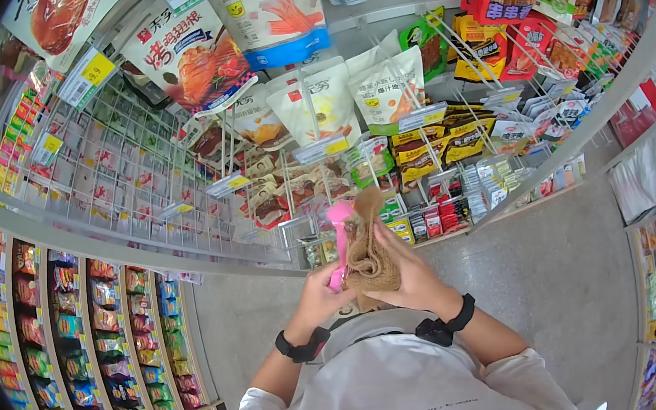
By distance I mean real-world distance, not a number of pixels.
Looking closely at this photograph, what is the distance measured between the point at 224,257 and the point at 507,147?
104.2 centimetres

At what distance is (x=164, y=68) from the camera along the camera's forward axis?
0.325 meters

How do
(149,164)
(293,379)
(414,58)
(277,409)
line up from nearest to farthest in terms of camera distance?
(277,409) < (293,379) < (414,58) < (149,164)

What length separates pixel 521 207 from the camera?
1.198 meters

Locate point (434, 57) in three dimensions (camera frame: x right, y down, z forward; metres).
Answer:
(0.295, -0.423, 0.592)

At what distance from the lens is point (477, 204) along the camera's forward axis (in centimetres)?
115.5

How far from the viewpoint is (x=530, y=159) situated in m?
1.152

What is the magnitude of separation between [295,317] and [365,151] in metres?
0.525

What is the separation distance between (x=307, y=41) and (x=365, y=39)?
0.216 meters

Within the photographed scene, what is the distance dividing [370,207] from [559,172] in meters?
1.522

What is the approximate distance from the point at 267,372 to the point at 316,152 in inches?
14.69

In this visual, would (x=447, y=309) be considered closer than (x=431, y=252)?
Yes

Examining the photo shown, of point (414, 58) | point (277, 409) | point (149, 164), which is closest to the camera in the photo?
point (277, 409)

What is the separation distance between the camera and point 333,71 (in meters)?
0.478

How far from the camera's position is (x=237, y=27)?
347 mm

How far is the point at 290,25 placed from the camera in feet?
1.136

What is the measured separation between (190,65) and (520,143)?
1.032 meters

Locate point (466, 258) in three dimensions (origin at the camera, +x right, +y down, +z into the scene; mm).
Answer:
(834, 325, 1361)

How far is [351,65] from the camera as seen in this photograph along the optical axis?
47.3 cm

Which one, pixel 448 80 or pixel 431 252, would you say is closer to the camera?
pixel 448 80

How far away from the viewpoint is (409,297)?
340 millimetres

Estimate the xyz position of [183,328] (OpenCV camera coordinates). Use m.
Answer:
(-1.063, 0.889, 1.479)

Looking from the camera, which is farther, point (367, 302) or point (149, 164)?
point (149, 164)
